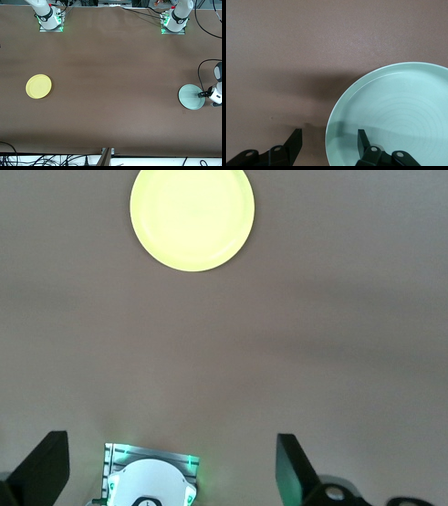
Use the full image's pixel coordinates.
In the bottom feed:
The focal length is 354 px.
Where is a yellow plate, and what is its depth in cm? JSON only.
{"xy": [193, 206], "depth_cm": 53.6}
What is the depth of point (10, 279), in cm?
59.0
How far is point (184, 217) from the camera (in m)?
0.542
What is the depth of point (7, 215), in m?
0.553
